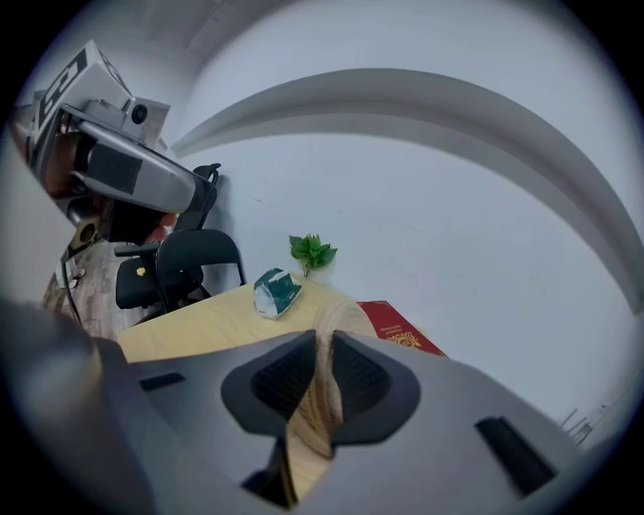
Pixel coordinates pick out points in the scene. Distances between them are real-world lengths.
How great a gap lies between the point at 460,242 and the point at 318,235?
19.82 inches

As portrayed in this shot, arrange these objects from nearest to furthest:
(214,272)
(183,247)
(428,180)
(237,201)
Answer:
(428,180) < (183,247) < (237,201) < (214,272)

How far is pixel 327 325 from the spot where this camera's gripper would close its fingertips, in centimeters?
2.3

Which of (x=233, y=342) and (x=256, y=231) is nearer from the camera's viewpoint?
(x=233, y=342)

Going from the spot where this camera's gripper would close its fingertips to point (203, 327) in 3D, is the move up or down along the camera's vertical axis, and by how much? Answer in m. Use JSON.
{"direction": "down", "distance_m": 0.108}

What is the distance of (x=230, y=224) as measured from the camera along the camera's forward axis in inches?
34.59

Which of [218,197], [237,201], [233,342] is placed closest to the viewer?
[233,342]

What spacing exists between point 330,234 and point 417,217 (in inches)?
12.30

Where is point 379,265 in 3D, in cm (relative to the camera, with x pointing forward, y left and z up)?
(51.4, -19.2, -3.0)

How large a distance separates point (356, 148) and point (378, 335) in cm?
60.9

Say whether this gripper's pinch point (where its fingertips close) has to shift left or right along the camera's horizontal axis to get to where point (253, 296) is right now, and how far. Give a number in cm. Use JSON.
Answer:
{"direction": "left", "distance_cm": 21.2}

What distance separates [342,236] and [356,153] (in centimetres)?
31.6

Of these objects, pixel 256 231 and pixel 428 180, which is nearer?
pixel 428 180

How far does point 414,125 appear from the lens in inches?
14.89

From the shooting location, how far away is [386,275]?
19.96 inches

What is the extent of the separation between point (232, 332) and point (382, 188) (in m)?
0.596

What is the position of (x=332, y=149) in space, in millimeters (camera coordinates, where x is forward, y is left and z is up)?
(523, -30, 419)

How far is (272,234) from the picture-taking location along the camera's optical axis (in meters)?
0.720

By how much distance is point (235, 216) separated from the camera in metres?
0.843

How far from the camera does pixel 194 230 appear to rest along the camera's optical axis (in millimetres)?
630

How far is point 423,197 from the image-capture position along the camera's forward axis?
1.372ft

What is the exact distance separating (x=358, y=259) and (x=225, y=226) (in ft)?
2.932

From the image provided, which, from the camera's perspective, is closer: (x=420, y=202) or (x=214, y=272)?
(x=420, y=202)

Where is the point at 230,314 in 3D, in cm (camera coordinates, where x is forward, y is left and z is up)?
(33.9, 23.9, -14.8)

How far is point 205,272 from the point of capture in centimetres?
113.2

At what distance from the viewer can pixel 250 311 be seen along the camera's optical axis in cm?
37.1

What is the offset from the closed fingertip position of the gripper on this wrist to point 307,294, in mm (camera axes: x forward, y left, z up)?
(424, 55, -82)
